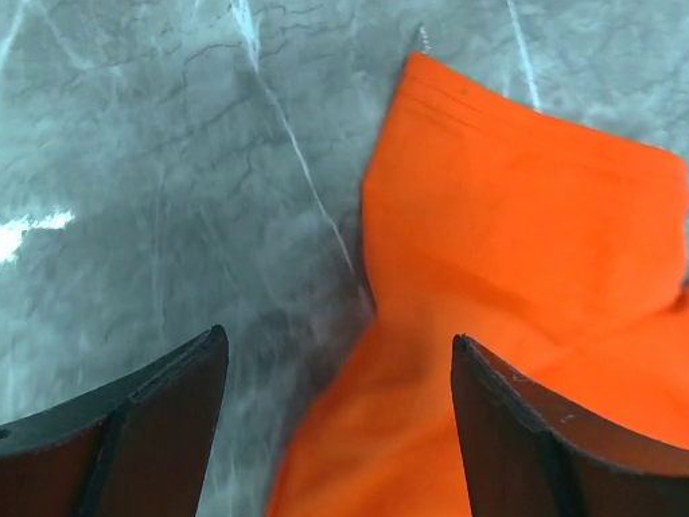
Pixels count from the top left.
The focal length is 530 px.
- the surface at <612, 509> range from camera (mm): 52
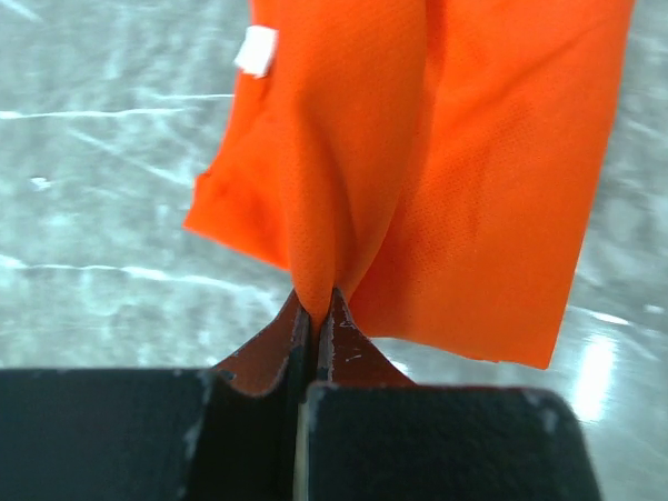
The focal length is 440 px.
- the surface at <549, 456> range from camera (mm): 30
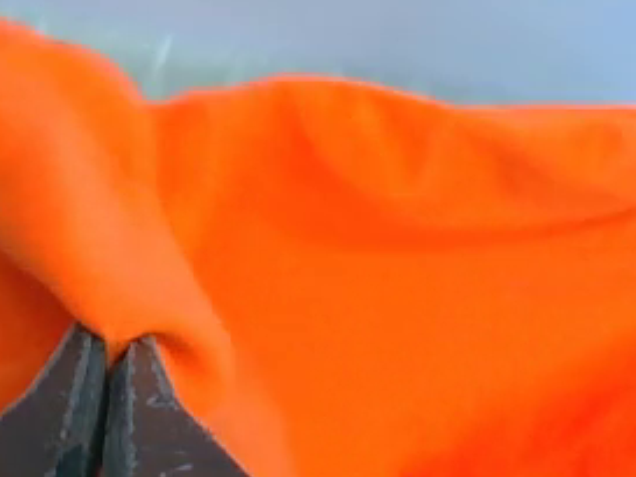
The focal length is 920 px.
- the surface at <164, 22> range from camera (mm): 561
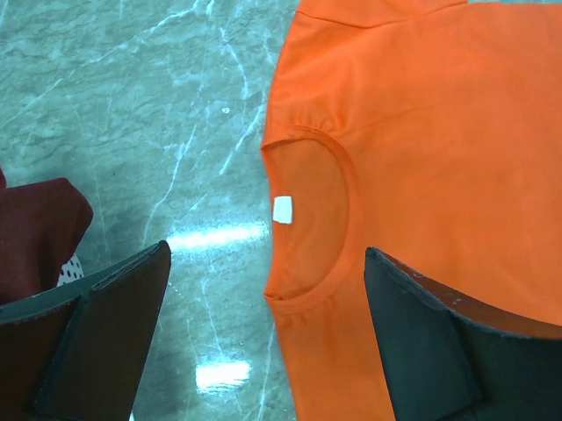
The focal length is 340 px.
- the surface at <358, 309> range from camera (mm): 317
